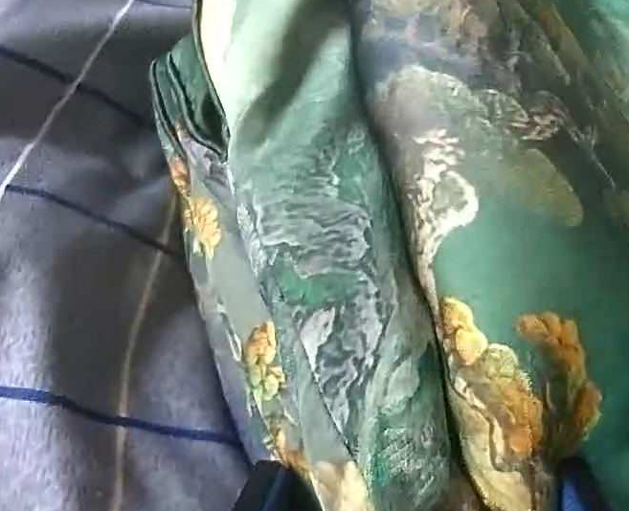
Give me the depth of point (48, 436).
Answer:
4.7 inches
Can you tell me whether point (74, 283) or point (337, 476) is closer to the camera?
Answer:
point (337, 476)
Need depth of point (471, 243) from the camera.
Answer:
4.2 inches
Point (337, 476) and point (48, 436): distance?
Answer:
2.7 inches
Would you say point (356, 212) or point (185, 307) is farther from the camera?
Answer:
point (185, 307)
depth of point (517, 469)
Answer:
3.7 inches
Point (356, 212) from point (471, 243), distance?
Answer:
0.9 inches
